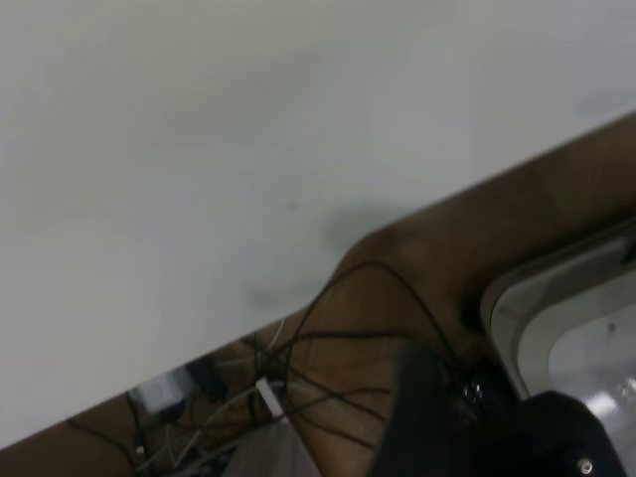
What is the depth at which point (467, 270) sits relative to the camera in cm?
140.3

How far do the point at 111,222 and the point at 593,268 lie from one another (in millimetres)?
1070

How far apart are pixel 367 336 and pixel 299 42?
1197 millimetres

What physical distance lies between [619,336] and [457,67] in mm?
841

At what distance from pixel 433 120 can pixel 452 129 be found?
0.44 inches

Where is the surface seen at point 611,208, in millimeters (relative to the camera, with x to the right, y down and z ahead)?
(630, -82, 1350)

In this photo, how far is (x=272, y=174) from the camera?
0.337 meters

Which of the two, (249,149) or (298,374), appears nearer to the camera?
(249,149)

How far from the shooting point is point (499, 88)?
324mm

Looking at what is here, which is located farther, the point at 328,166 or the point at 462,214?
the point at 462,214

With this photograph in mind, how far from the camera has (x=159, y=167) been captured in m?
0.343

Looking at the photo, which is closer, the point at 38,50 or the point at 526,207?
the point at 38,50

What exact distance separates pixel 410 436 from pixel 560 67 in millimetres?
283

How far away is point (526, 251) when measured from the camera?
1379mm

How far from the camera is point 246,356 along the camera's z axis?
1572mm

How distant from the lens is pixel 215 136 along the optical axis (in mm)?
340

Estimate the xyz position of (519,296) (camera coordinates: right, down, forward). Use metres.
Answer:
(0.381, 0.101, 1.200)

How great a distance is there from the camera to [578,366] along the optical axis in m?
1.030

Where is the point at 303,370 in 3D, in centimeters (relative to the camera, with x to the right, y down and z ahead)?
(-5.2, 30.8, 149.9)

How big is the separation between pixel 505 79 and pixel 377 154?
7.7 centimetres

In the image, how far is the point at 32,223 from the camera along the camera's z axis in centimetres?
35.0
